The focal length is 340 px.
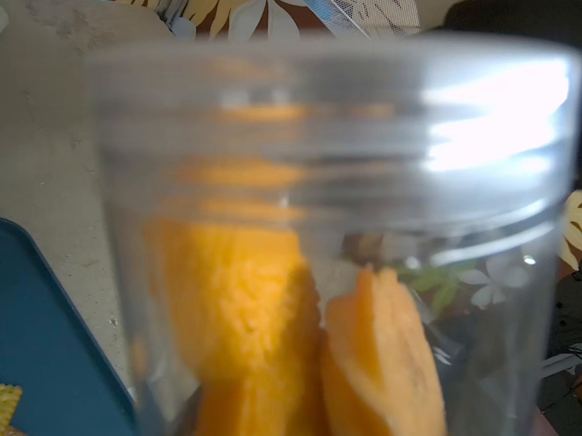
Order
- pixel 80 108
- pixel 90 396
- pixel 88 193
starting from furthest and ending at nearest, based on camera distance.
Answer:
1. pixel 80 108
2. pixel 88 193
3. pixel 90 396

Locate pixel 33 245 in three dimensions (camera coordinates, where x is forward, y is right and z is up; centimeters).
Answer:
(36.6, -23.9, -2.2)

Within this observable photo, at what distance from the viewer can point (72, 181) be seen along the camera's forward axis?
0.438 m

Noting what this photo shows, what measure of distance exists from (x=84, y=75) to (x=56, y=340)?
36.0cm

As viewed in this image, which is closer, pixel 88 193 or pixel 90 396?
pixel 90 396

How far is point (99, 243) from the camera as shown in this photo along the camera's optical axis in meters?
0.418

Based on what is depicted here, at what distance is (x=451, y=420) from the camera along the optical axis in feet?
0.225

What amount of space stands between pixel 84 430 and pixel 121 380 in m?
0.040

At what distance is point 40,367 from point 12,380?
0.018 m

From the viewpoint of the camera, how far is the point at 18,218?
0.384 metres

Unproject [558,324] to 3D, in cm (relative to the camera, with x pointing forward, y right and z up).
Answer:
(36.2, 31.1, -11.6)

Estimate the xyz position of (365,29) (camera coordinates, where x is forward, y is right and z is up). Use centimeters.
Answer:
(61.5, 14.3, 33.7)

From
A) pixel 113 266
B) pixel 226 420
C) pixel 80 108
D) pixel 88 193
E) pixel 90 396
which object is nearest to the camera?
pixel 226 420

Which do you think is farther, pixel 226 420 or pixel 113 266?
pixel 113 266

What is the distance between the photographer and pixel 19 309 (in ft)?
1.128

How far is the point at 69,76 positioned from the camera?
0.517 meters

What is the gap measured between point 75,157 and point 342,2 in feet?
1.638

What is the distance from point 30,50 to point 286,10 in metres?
0.423

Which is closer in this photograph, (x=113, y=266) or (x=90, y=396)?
(x=90, y=396)

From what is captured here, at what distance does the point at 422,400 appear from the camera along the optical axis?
61 millimetres

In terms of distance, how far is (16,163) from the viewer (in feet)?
1.352

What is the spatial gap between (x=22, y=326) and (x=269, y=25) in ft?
2.048

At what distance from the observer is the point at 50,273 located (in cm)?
36.2
